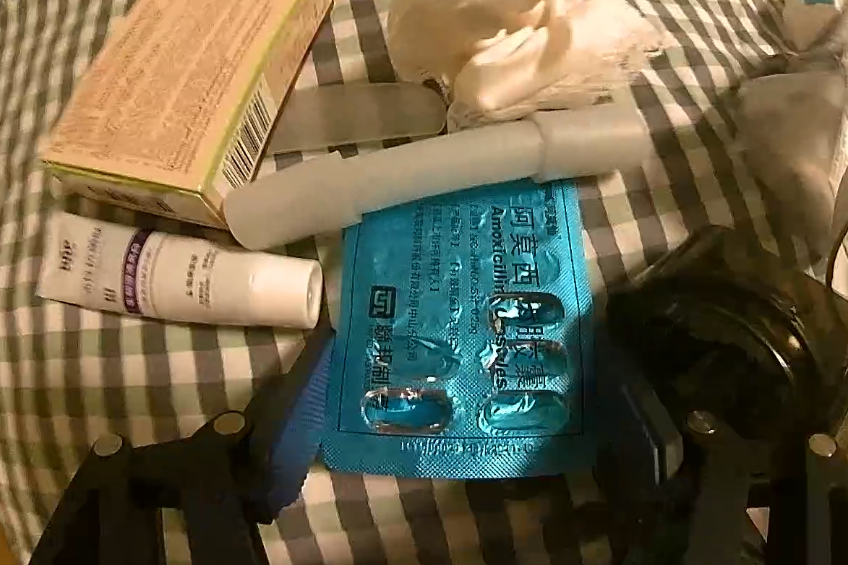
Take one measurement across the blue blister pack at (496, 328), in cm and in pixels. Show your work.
True span: about 6.6 cm
Opposite edges: (339, 332), (591, 327)
Span in pixels = sqrt((591 - 339)^2 + (332 - 327)^2) = 252 px
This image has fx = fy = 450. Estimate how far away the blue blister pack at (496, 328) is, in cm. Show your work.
Depth = focal length * true span / span in pixels = 450 * 6.6 / 252 = 11.8 cm
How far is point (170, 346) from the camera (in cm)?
11.1
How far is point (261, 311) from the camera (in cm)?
10.7
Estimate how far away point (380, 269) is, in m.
0.118
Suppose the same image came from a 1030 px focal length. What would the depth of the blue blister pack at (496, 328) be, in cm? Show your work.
Depth = focal length * true span / span in pixels = 1030 * 6.6 / 252 = 27.0 cm
